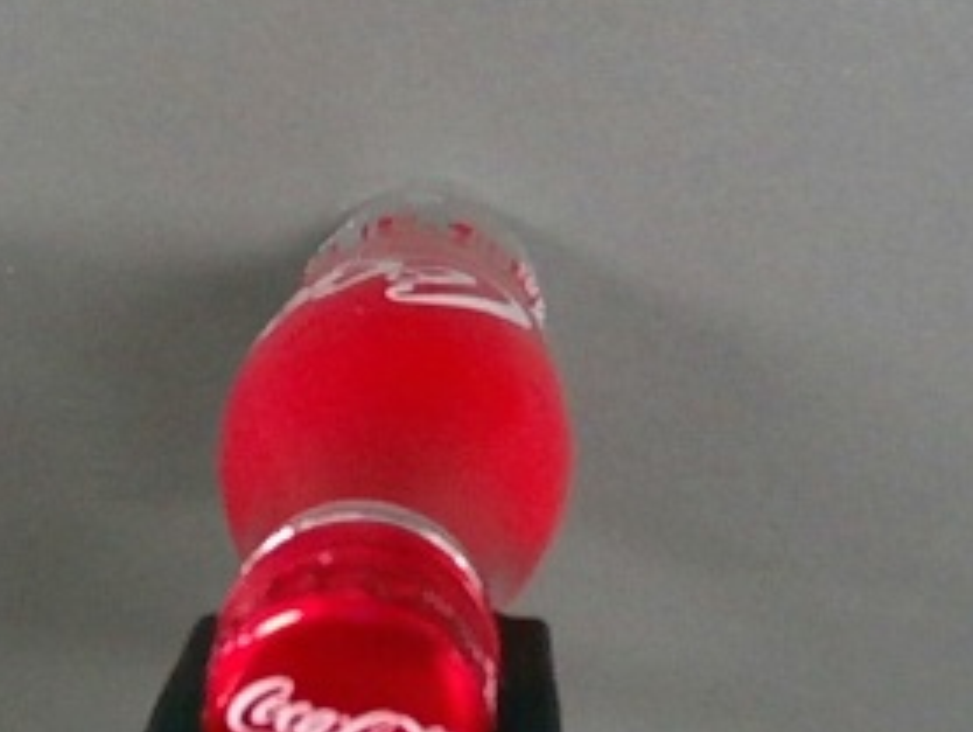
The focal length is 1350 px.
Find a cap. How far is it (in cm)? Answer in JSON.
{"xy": [355, 660], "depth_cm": 12.0}
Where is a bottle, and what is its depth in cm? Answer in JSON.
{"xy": [393, 450], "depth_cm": 16.0}
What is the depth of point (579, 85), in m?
0.292
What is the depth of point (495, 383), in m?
0.178
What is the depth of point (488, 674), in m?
0.123
